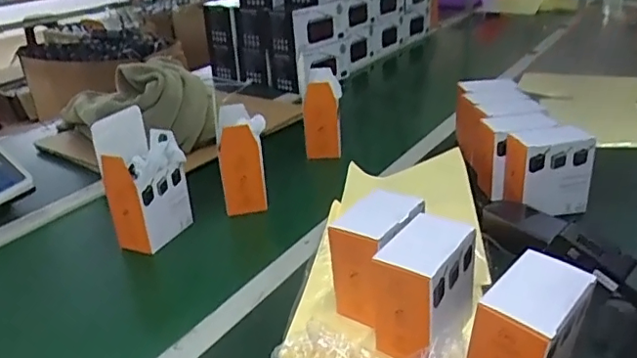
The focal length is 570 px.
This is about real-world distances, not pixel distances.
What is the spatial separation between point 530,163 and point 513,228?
0.422 feet

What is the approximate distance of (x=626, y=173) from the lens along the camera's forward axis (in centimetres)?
103.7

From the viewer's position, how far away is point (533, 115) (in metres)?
0.905

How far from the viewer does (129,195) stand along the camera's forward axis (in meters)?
0.760

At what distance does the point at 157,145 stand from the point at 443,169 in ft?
1.433

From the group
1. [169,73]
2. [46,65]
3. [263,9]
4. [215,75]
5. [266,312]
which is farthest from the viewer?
[46,65]

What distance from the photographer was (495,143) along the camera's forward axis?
842 millimetres

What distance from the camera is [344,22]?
153.8cm

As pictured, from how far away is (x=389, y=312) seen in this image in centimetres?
54.6

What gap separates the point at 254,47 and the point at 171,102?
498 mm

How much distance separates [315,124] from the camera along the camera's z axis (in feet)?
3.430

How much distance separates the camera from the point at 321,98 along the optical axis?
1028 millimetres

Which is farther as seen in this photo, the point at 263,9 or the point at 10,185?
the point at 263,9

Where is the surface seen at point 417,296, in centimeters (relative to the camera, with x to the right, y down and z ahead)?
(9.0, 10.7, 51.3)

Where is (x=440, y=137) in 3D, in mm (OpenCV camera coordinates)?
(223, -76, 1038)

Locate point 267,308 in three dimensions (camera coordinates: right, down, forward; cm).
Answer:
(-6.1, 15.4, 67.5)

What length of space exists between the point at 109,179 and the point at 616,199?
2.990ft

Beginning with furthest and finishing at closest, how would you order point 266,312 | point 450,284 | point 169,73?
point 169,73, point 266,312, point 450,284

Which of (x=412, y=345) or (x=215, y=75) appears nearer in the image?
(x=412, y=345)

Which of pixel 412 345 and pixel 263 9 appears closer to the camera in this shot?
pixel 412 345

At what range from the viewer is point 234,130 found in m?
0.826

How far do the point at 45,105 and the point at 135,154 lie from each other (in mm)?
1959

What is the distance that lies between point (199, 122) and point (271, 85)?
453 millimetres
